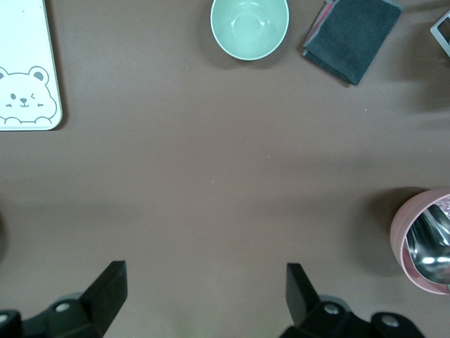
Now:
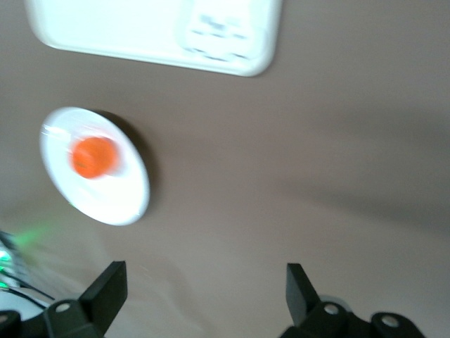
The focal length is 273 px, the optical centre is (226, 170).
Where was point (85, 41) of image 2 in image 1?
out of view
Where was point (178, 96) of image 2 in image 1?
[3, 153]
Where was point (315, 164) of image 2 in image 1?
[116, 181]
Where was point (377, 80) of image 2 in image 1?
[133, 119]
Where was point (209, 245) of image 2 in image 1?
[60, 272]
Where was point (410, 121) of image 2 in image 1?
[160, 140]
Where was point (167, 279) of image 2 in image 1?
hidden
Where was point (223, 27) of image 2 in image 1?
[26, 99]
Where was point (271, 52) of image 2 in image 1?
[63, 112]
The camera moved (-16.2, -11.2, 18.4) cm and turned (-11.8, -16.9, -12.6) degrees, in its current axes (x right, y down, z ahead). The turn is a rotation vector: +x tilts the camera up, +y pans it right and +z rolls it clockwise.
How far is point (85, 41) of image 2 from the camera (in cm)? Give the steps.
In image 1: out of view, so can't triangulate
Estimated depth: about 41.8 cm
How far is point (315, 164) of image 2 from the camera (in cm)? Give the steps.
In image 1: (116, 181)
Lens distortion: small
With the camera's turn undone = (116, 181) rotated by (11.8, 16.9, 12.6) degrees = (207, 111)
Disparity in x = 207 - 315 = -108 px
Pixels from centre = 207 - 226 = -19 px
Depth = (focal length * move right - pixels from centre * move ahead) / disparity = (273 * (-16.2) - (-19) * 18.4) / (-108) = (-4422.6 - (-349.6)) / (-108) = -4073 / (-108) = 37.7 cm
